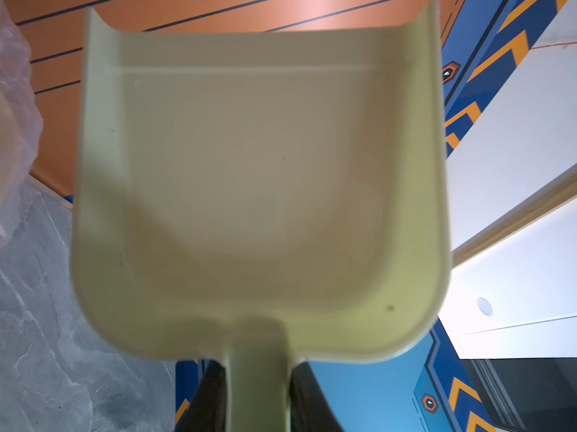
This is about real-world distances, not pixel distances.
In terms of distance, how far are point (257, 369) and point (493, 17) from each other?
61.8 cm

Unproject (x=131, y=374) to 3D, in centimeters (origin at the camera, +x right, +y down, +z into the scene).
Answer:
(-38.8, 36.5, 55.9)

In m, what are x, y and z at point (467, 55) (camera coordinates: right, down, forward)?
(0.332, -0.284, 0.498)

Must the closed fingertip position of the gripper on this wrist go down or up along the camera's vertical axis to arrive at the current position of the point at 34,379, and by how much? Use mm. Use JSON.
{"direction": "down", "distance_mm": 190}

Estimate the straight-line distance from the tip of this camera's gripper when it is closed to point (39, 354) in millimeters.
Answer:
494

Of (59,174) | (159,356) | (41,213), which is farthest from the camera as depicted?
(59,174)

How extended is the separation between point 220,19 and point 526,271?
1548 mm

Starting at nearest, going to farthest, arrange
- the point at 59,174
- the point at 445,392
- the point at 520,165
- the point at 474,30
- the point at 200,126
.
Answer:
the point at 200,126 → the point at 59,174 → the point at 474,30 → the point at 445,392 → the point at 520,165

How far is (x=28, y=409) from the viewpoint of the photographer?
1.048ft

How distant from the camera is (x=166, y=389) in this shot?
0.704 metres

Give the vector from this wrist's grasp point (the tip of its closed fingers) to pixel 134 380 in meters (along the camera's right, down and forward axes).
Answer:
(-0.372, 0.334, 0.472)

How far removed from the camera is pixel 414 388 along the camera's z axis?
80.6cm

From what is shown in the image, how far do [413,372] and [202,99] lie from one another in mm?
985

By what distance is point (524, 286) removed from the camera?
1.273 meters

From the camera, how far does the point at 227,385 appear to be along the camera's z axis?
7.5 centimetres

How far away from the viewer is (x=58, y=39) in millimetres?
269

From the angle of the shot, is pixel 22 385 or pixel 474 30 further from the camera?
pixel 474 30

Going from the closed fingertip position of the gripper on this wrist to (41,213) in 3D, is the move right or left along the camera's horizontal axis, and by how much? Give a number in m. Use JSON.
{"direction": "left", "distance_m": 0.444}

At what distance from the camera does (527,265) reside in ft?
4.007

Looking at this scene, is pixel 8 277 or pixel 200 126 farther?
pixel 8 277

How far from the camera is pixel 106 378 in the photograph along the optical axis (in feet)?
1.570

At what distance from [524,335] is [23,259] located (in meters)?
1.956

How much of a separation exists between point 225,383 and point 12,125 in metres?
0.172

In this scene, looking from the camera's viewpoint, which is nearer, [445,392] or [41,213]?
[41,213]

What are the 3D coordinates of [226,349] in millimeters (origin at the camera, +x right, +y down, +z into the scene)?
(-20, 39, 74)

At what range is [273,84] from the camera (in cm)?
9.3

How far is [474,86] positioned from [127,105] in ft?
2.308
